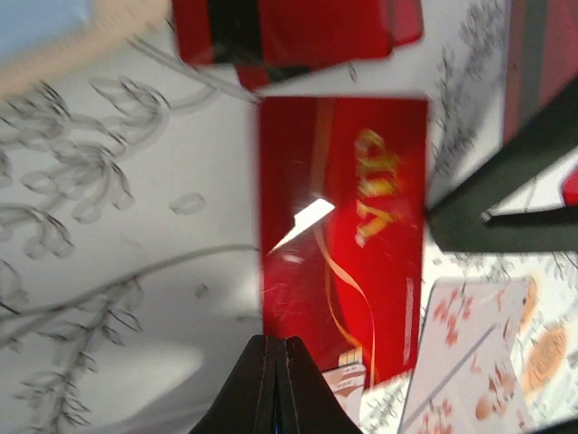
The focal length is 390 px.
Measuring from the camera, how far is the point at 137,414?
84mm

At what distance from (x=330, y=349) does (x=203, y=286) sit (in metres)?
0.043

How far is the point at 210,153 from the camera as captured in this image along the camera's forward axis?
80 millimetres

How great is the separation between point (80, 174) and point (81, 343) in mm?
33

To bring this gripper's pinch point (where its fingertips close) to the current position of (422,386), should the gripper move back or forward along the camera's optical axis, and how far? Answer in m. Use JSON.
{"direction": "forward", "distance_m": 0.037}

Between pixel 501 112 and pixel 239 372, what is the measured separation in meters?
0.110

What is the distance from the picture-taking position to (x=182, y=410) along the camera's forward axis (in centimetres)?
8.9

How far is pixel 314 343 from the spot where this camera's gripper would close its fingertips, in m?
0.013

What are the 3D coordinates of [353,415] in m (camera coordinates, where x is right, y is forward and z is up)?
(0.019, 0.119, -0.060)

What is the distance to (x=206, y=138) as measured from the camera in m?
0.079

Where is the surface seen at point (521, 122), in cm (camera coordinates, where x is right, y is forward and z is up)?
(7.5, 12.9, 3.1)

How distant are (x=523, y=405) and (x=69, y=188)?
0.193 m

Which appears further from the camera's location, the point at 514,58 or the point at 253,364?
the point at 514,58

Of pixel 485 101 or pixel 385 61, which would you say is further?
pixel 485 101

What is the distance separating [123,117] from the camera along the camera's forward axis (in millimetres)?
71

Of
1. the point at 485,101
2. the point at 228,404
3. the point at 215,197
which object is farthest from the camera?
the point at 485,101

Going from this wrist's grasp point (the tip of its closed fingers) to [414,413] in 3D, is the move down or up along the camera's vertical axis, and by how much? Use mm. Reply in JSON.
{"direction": "down", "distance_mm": 32}

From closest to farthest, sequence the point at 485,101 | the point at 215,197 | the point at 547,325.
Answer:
the point at 215,197 → the point at 485,101 → the point at 547,325

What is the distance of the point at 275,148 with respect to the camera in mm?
88

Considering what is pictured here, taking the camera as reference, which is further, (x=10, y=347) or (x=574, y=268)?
(x=574, y=268)

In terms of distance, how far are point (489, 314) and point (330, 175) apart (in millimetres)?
90

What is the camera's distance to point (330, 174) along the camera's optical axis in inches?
3.79

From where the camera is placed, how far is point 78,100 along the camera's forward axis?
66 mm

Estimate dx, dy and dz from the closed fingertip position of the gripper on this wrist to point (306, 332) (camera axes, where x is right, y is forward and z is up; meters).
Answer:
(0.007, 0.007, 0.004)

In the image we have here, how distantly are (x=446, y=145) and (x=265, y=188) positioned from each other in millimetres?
59

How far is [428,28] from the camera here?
102 mm

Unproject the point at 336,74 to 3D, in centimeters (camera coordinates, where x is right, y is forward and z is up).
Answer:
(1.1, 9.2, 3.3)
